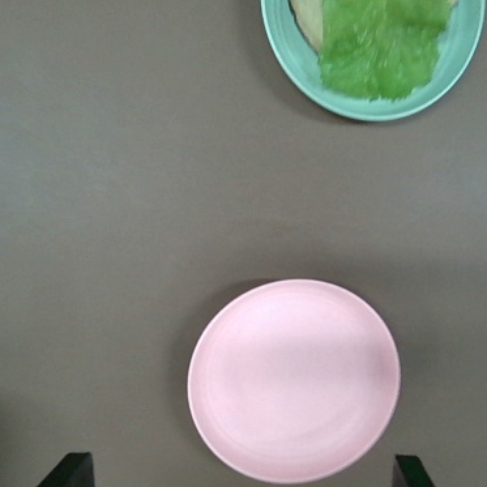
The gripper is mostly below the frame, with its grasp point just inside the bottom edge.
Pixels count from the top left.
Prompt: What horizontal-and-vertical displacement aligns the gripper with the light blue plate near <457, 43>? Round it.
Response: Approximately 17 cm to the right and 26 cm up.

Prompt: Tell me if the pink plate near <294, 370> is further right than the fingers. Reply YES or NO.
Response: YES

Prompt: How far ahead of the fingertips is the pink plate near <294, 370>, measured along the gripper's pointing direction? Round it.
Response: Something like 32 cm.

Prompt: How far forward along the tool axis does the light blue plate near <457, 43> sit relative to the gripper's fingertips? Round it.
Response: The light blue plate near <457, 43> is 31 cm ahead.

